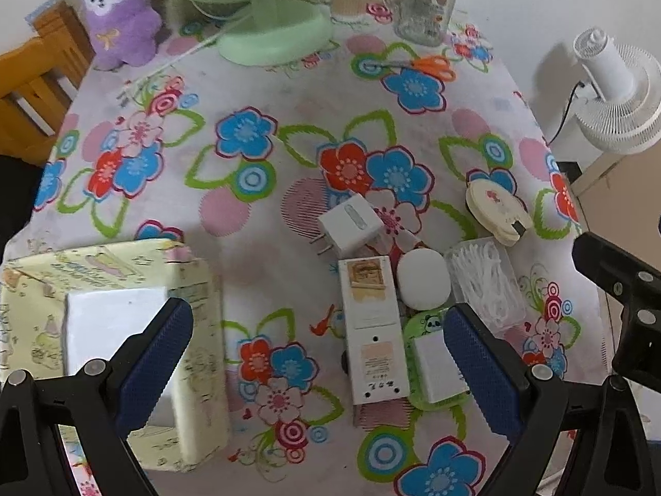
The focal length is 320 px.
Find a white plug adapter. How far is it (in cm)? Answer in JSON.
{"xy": [348, 227], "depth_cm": 27.1}
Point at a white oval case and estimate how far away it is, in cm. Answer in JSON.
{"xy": [423, 279], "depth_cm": 25.9}
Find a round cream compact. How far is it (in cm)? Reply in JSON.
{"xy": [499, 213], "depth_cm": 27.2}
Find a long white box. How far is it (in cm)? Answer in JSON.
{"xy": [371, 321], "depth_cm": 23.8}
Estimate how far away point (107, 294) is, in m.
0.262
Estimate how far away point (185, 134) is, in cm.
35.0
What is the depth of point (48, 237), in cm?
29.8
